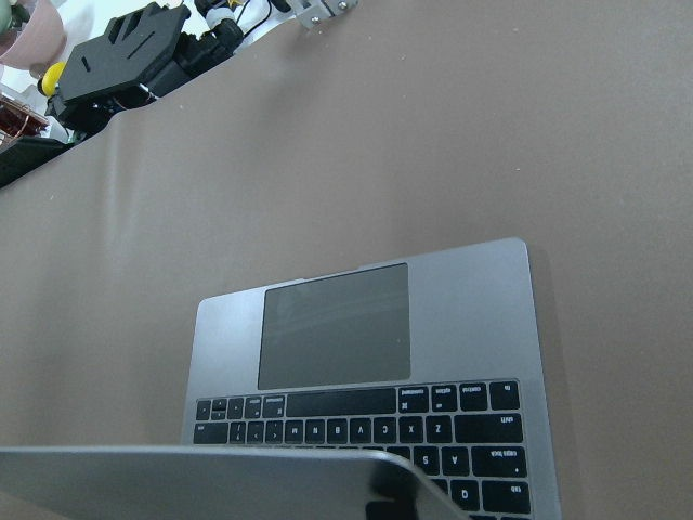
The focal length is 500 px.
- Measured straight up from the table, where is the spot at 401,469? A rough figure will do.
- 20 cm.
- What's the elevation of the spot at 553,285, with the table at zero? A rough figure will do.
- 0 cm.
